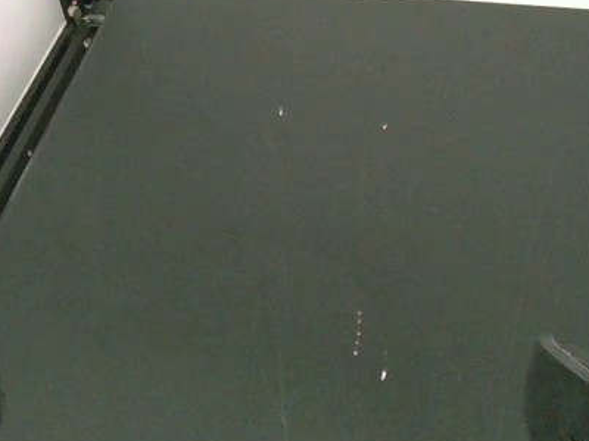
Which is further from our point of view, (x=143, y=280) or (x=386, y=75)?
(x=386, y=75)

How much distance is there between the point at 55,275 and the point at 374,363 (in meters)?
0.215

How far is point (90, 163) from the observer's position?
0.439m

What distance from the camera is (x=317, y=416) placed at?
1.107 feet

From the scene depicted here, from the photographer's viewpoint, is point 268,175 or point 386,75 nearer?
point 268,175

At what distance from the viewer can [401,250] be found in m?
0.401

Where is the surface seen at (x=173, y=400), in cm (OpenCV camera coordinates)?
(-7.1, 10.4, 34.0)

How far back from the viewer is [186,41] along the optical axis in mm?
525

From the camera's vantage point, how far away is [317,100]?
48.3cm

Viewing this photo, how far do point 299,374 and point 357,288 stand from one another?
6.8 cm

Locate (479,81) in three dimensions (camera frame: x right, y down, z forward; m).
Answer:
(0.159, -0.121, 0.501)

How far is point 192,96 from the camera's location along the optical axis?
484mm

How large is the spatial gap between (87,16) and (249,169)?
0.281m

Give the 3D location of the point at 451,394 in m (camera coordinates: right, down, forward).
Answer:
(0.090, 0.100, 0.347)

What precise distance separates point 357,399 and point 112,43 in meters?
0.383

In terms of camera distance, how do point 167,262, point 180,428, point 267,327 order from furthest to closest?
point 167,262 → point 267,327 → point 180,428

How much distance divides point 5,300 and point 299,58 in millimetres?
313

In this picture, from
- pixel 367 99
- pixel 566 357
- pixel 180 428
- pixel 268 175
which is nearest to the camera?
pixel 566 357

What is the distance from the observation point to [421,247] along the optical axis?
0.404 m

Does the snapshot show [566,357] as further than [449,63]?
No

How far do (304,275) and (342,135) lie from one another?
131 mm

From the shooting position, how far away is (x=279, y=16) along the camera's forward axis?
54.9 centimetres

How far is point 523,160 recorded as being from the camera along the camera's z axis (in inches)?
17.72
